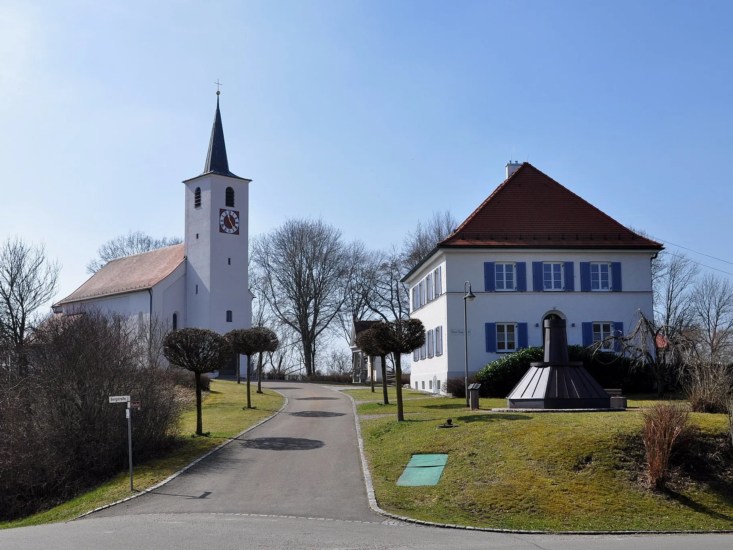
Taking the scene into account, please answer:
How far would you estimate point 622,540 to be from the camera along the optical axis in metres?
12.7

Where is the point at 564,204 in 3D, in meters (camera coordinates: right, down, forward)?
(9.45, -3.36, 37.03)

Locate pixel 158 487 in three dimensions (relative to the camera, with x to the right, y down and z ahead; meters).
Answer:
(-4.56, 4.65, 17.03)

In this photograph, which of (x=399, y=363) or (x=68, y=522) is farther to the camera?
(x=399, y=363)

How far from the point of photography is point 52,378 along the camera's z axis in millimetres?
21874

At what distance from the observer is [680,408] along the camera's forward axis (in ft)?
54.9

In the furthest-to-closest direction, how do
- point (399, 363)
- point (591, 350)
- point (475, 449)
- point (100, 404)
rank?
point (591, 350)
point (399, 363)
point (100, 404)
point (475, 449)

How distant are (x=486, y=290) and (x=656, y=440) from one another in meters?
18.9

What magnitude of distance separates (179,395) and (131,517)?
547 inches

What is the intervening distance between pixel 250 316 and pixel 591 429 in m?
40.4

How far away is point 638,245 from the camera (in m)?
35.1

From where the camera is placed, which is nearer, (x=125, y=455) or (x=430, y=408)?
(x=125, y=455)

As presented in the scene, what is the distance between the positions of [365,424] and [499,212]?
1536 cm

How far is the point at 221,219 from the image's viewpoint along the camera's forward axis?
55567 millimetres

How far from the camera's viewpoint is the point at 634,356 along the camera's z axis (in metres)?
32.7

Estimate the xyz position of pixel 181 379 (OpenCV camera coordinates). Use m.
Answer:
(-8.68, 4.88, 36.37)

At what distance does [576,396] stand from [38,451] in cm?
1468

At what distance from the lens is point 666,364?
30.5 meters

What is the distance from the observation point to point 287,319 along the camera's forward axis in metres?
63.7

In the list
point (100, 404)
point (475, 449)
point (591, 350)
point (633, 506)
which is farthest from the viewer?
point (591, 350)

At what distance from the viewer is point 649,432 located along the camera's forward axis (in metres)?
15.8

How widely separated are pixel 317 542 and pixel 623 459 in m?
7.58

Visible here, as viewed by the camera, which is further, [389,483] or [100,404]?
[100,404]
